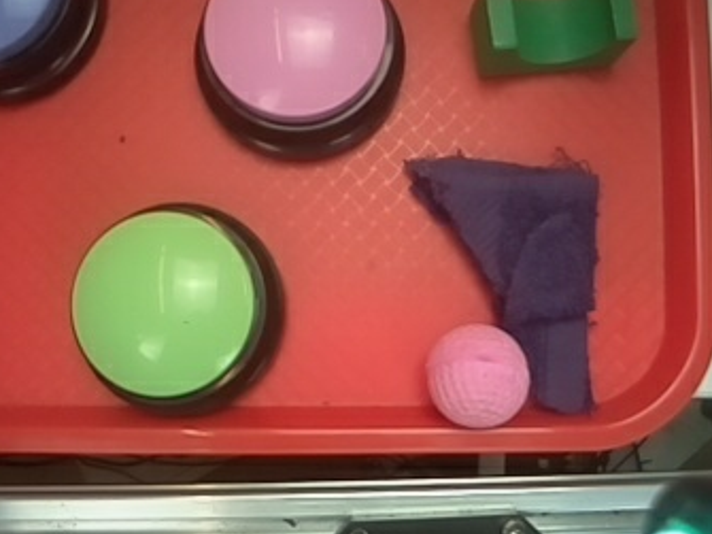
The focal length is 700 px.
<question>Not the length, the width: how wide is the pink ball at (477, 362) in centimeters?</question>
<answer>3.8</answer>
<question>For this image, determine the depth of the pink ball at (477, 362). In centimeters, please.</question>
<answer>26.4</answer>
